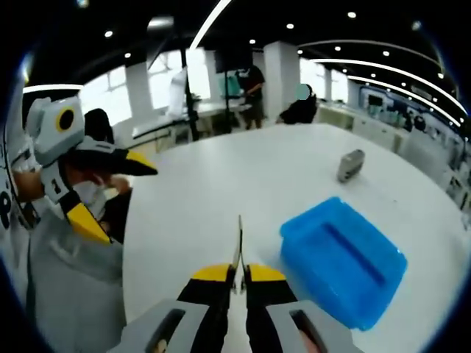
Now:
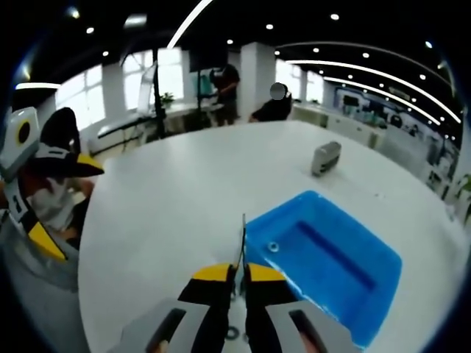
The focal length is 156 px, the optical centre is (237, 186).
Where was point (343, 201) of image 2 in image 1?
[364, 207]
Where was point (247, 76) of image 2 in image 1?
[272, 76]
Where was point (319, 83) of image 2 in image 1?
[343, 82]
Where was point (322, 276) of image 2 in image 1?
[341, 271]
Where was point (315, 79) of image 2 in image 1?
[339, 78]
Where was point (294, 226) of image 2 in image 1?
[322, 227]
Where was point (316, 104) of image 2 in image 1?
[341, 103]
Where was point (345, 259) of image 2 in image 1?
[362, 259]
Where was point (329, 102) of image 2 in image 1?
[354, 102]
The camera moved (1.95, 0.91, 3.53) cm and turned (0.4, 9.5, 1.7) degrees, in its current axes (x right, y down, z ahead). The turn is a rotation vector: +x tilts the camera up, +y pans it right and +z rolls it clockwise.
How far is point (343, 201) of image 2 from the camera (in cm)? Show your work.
Match in image 1: (364, 207)
Lens distortion: too large to triangulate
Estimated depth: about 25.9 cm
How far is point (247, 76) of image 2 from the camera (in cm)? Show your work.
Match in image 1: (272, 76)
Lens distortion: too large to triangulate
Estimated depth: about 299.5 cm
